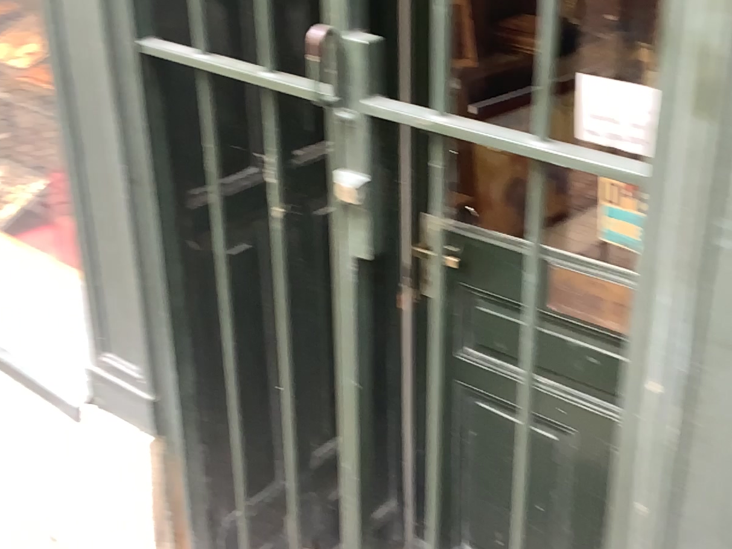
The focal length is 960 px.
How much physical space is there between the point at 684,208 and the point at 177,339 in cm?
107

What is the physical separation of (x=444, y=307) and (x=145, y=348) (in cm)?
71

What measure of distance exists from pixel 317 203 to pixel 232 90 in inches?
12.7

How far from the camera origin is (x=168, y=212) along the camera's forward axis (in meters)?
1.61

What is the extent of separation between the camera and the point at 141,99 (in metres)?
1.48

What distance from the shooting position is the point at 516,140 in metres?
1.09

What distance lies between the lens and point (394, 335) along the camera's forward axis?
219 cm

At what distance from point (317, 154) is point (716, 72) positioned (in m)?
1.10

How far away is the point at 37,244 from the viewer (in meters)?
2.47

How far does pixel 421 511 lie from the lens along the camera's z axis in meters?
2.43

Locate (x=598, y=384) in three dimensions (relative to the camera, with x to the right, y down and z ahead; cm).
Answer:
(46, 22, 188)

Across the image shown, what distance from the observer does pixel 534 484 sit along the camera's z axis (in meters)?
2.12

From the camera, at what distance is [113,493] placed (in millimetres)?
1837

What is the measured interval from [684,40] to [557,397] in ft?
4.08

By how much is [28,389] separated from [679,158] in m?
1.45

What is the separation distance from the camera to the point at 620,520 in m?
1.09

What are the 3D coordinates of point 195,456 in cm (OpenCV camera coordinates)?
(-33, 35, 189)

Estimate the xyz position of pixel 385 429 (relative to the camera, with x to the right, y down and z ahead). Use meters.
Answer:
(0.05, 0.37, 2.34)
